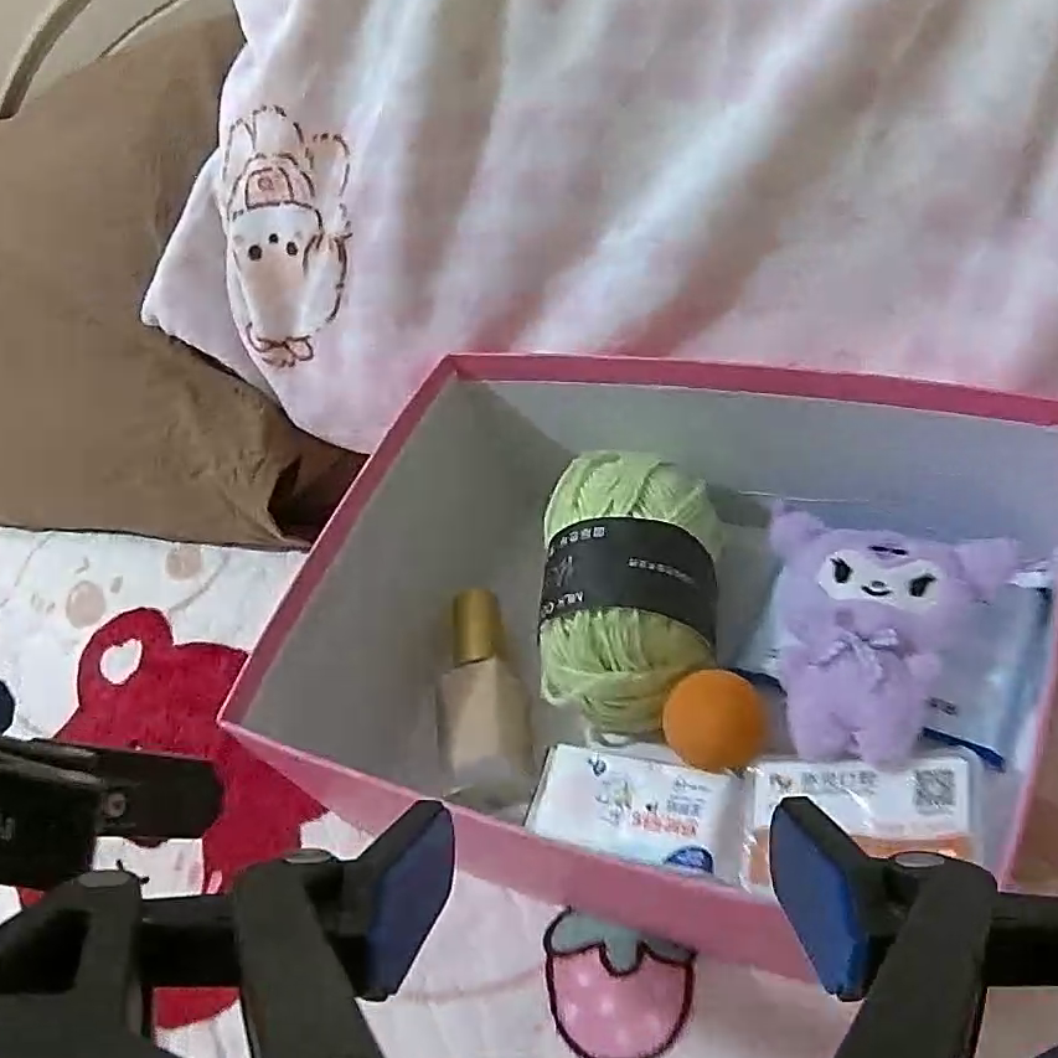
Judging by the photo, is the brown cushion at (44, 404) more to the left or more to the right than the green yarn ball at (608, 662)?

left

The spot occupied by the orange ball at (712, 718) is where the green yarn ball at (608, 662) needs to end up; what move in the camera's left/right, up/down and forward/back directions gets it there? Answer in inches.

1.5 to the right, 0.8 down and 0.4 back

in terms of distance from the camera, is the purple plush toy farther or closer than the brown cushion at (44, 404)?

closer

